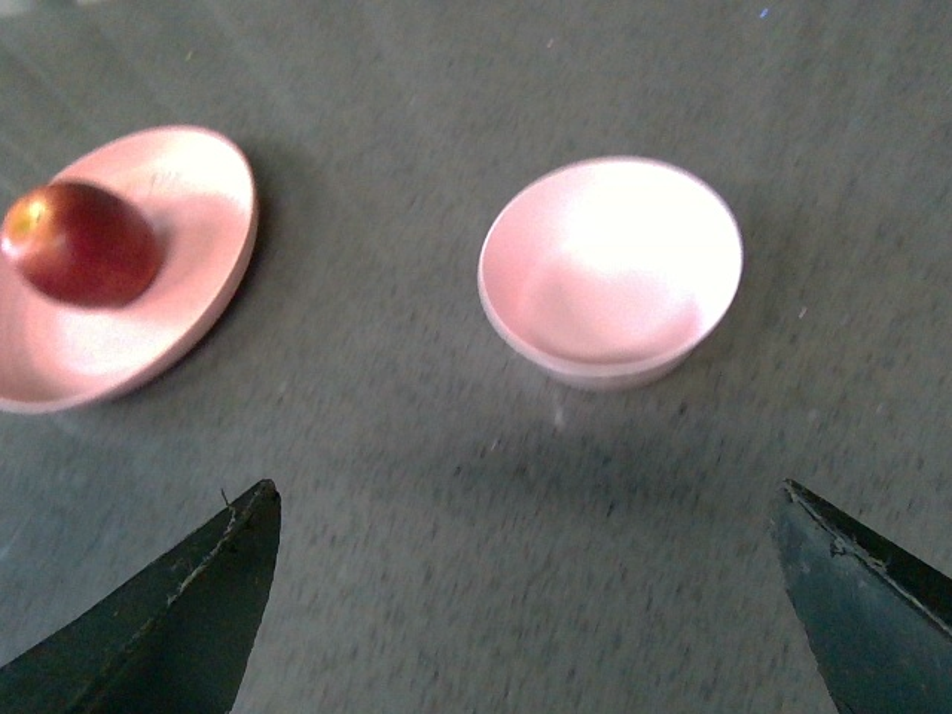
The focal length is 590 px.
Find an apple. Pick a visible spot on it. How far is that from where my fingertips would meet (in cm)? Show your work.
Where the fingertips would meet: pixel (523, 497), depth ≈ 10.0 cm
Apple: pixel (81, 244), depth ≈ 34.4 cm
Ahead = object depth - fingertip depth = 34.4 - 10.0 = 24.4 cm
Right of the fingertips ≈ -24.0 cm
Down from the fingertips ≈ -9.3 cm
Total distance = sqrt(ahead^2 + right^2 + down^2) = sqrt(24.4^2 + (-24.0)^2 + (-9.3)^2) = 35.5 cm
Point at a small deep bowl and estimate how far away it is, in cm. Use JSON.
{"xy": [613, 261], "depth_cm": 31.7}
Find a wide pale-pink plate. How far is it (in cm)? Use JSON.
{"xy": [67, 356], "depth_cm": 37.4}
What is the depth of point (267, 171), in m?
0.423
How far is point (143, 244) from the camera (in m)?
0.376
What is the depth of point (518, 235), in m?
0.306
